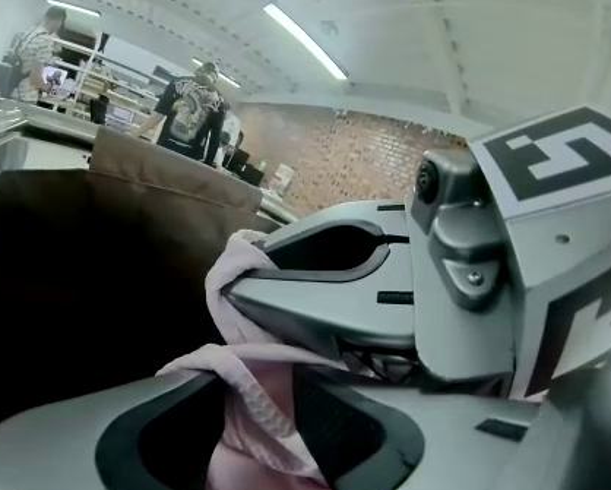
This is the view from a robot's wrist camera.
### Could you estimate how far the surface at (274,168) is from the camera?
366.5 cm

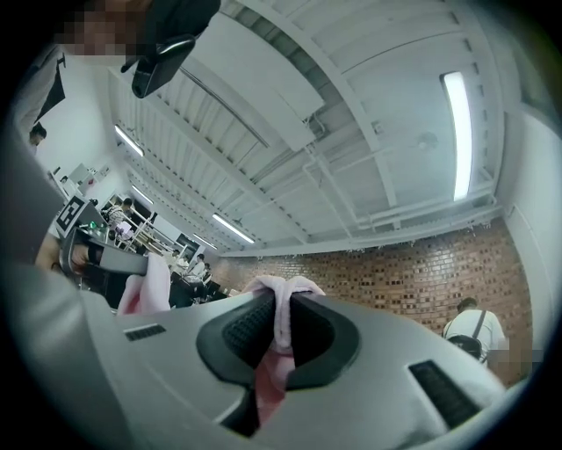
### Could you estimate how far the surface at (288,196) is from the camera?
213.6 cm

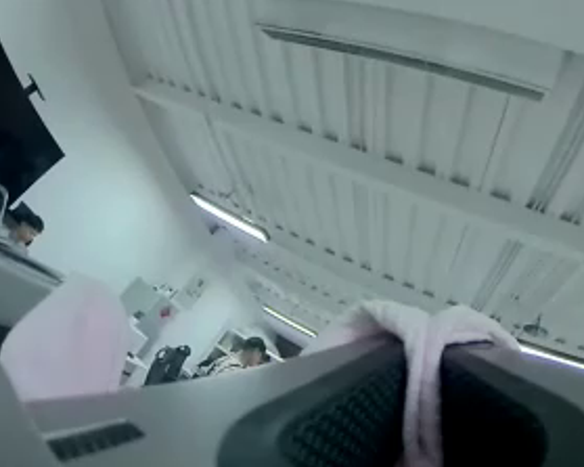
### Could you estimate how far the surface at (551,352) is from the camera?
186.8 cm

